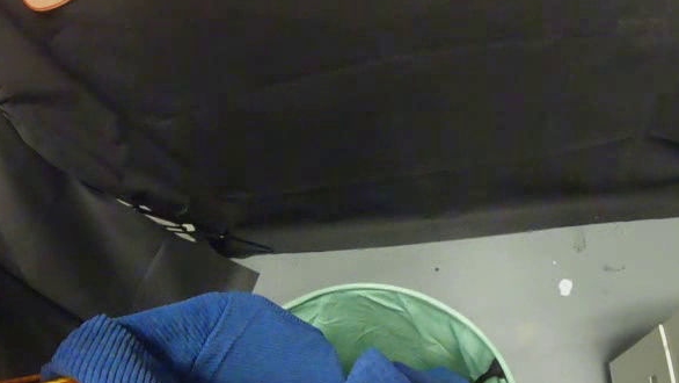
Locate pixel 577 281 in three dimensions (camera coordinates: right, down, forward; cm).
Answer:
(66.3, 26.3, 85.7)

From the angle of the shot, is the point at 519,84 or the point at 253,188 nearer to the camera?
the point at 519,84

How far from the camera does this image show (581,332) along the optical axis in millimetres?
747

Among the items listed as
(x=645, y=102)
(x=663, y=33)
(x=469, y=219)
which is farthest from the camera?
(x=469, y=219)

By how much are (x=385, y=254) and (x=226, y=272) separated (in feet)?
1.64

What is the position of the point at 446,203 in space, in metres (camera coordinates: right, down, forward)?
(0.277, 0.032, 0.940)

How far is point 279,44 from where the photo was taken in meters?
0.60

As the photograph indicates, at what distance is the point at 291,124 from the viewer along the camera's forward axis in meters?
0.74

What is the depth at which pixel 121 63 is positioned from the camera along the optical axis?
561 mm

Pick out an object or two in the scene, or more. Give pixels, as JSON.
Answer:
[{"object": "blue garment", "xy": [233, 377]}, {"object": "hamper", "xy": [423, 332]}]

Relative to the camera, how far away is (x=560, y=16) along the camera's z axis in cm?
54.1

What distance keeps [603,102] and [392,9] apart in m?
0.52

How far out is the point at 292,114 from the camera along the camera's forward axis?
717 millimetres

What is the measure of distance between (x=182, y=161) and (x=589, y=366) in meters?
1.12

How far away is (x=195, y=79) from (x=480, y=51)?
1.698 ft

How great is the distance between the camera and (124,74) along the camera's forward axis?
583mm

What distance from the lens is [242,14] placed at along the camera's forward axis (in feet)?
1.77

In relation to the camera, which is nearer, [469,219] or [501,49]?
[501,49]
